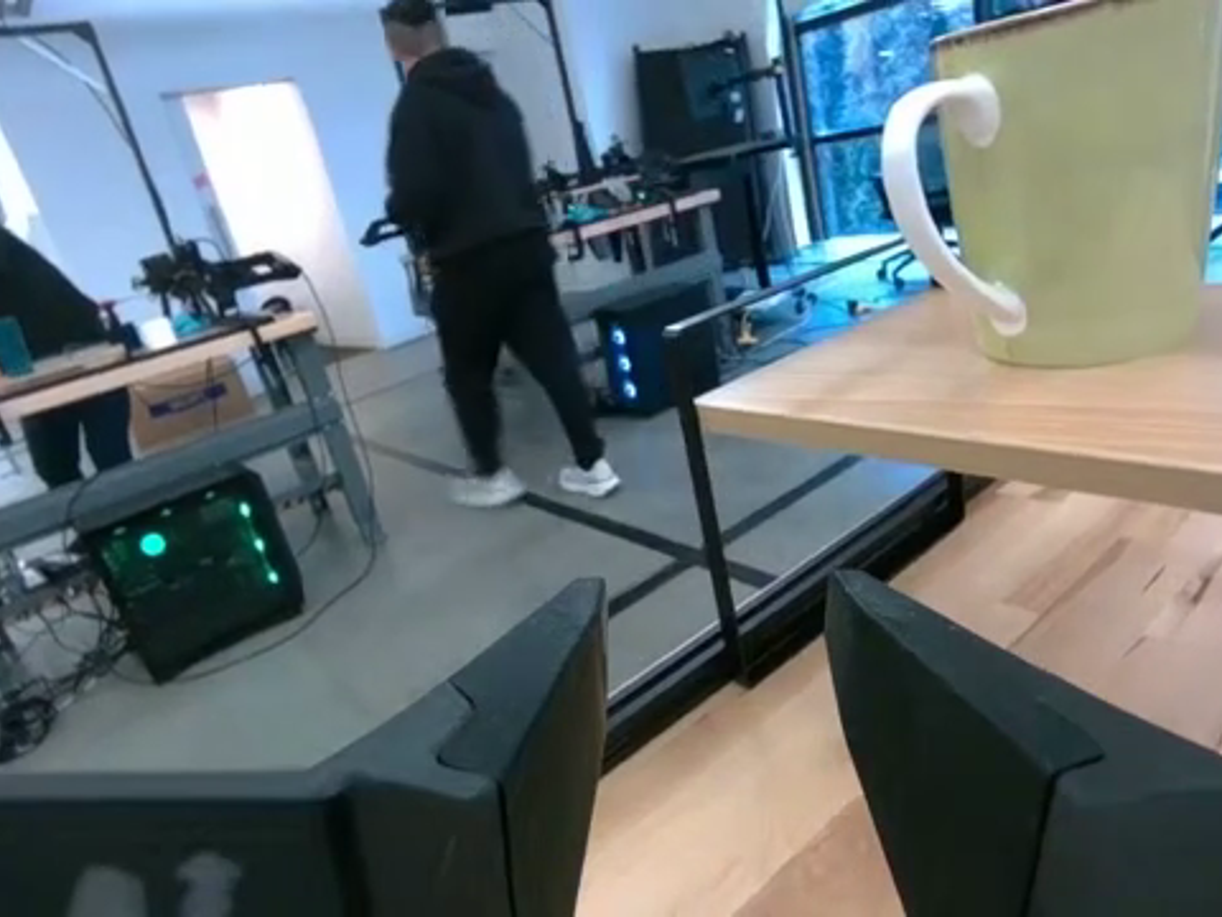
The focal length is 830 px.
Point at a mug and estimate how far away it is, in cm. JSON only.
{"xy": [1078, 90], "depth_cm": 25.8}
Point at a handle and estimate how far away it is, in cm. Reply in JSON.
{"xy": [966, 98], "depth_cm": 27.4}
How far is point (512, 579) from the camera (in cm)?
248.2
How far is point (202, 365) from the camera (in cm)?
271.8
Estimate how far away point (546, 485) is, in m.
3.166
